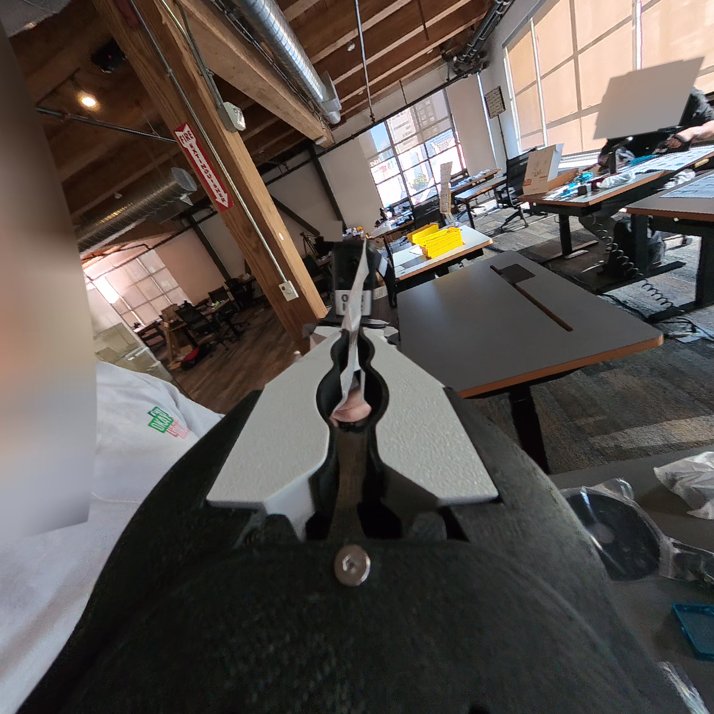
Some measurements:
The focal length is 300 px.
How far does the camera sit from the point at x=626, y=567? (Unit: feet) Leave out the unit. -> 1.7
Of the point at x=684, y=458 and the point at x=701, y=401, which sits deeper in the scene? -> point at x=701, y=401
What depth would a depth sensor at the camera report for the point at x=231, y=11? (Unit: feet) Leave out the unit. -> 8.2
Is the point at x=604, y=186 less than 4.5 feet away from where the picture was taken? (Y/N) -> N.
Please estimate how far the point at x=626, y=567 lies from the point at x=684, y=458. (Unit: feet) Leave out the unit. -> 0.9
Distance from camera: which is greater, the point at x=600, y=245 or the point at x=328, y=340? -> point at x=600, y=245
